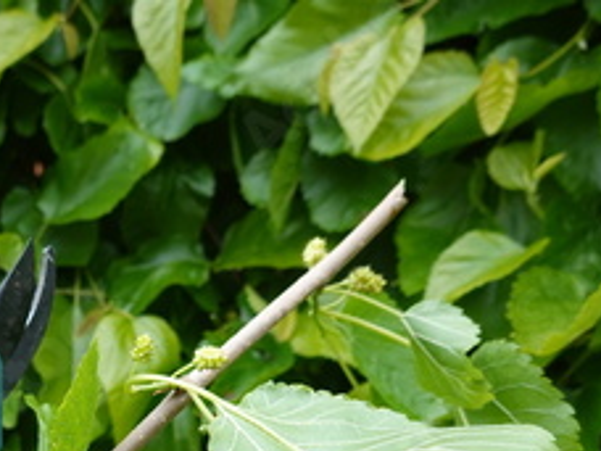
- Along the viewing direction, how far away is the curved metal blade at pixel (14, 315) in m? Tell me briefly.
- Looks like 0.742 m.
